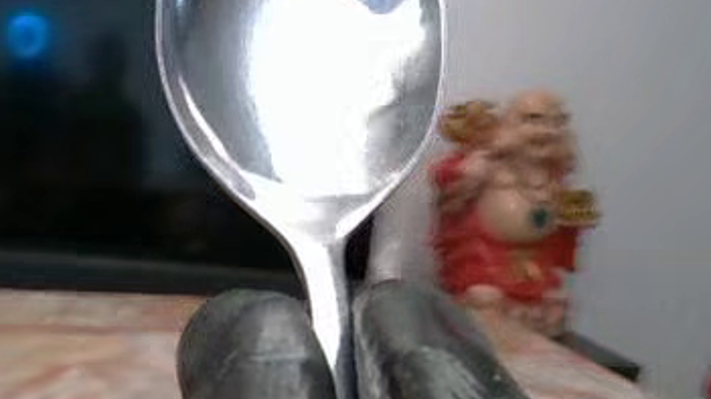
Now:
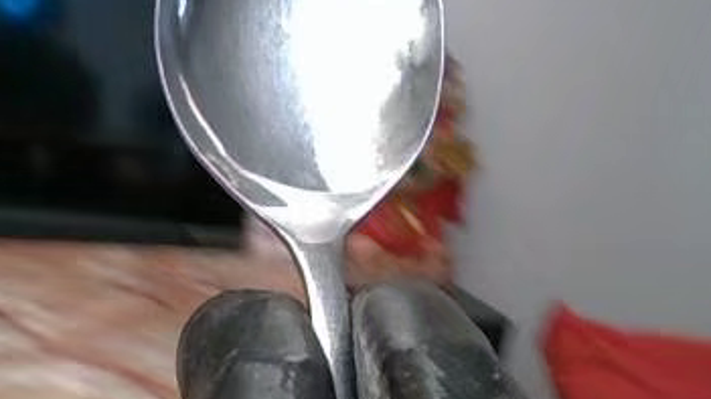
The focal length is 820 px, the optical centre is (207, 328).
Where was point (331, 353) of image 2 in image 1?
moved
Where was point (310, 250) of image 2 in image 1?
moved
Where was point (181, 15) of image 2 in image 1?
moved
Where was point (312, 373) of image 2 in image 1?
on the gripper
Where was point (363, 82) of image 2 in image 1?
moved
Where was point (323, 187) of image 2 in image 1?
moved
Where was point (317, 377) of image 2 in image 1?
on the gripper
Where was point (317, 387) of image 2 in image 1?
on the gripper
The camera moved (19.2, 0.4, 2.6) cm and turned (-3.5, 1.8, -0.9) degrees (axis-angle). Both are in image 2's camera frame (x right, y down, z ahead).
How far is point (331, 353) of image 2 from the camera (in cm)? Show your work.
Match in image 1: it moved, so can't triangulate
Estimated depth: about 9.4 cm
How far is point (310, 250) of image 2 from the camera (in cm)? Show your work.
Match in image 1: it moved, so can't triangulate
Estimated depth: about 10.9 cm
